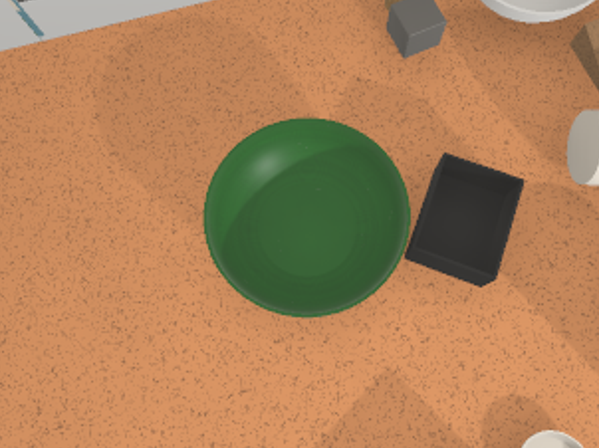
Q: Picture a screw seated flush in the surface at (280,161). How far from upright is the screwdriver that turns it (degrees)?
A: 44
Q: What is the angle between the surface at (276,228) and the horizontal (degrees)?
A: 0
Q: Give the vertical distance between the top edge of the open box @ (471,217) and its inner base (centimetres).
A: 3.8
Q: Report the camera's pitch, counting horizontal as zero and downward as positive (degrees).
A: 75
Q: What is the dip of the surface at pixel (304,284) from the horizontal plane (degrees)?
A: 34
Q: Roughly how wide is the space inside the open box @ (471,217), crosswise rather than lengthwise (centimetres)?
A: 6.1
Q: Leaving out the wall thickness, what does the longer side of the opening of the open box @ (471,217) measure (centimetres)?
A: 8.1
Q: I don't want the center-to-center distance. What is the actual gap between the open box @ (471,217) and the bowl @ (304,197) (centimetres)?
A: 0.7
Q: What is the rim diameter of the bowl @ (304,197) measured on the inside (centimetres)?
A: 15.4
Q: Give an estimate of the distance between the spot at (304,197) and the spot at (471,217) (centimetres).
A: 14.4
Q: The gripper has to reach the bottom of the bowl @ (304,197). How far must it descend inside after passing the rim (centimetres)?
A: 5.2
